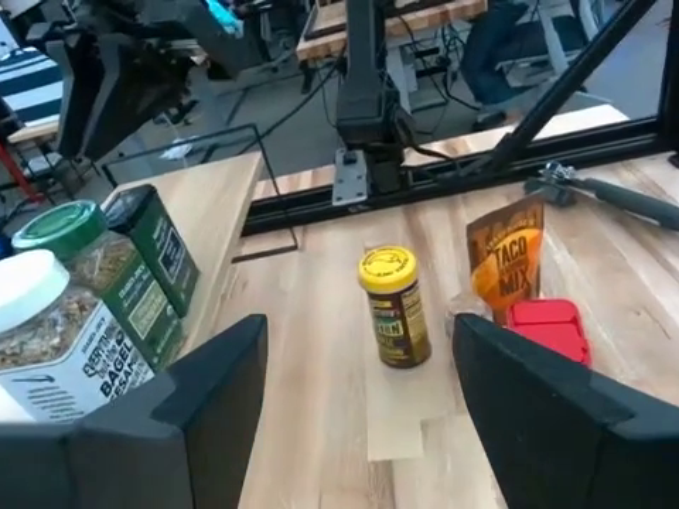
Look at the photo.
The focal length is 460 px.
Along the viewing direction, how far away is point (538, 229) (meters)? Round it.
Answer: 0.40 meters
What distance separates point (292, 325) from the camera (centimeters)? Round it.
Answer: 51 centimeters
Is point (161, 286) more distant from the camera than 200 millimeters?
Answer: yes
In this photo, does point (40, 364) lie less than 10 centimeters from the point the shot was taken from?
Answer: no
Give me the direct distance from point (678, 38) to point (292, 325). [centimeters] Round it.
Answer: 53 centimeters
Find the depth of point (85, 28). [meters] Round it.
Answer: 0.31 meters
